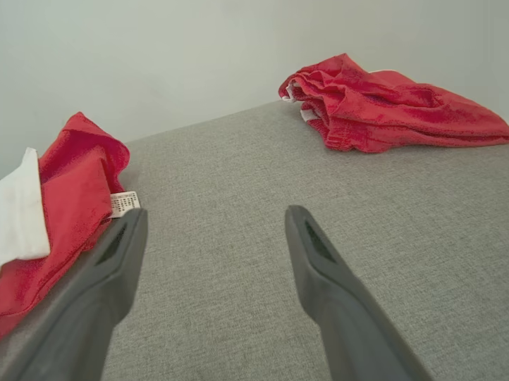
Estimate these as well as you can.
Q: How long is the red garment at (373, 112), measured along its longest visible side, in m? Digits only.
A: 0.180
Q: What's the minimum gripper opening that fits around the red garment at (373, 112), in m? Digits only.
A: 0.068
Q: I'd like the distance from the camera to the red garment at (373, 112). (Unit: m) Digits only.
A: 0.276
